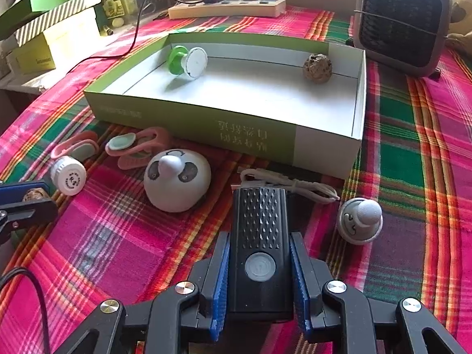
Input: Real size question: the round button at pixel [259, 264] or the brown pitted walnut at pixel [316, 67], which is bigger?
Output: brown pitted walnut
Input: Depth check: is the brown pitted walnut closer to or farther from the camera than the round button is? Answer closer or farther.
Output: farther
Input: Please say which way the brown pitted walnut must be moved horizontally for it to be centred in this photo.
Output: left
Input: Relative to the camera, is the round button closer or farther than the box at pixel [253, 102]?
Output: closer
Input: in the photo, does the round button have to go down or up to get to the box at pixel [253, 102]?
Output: up
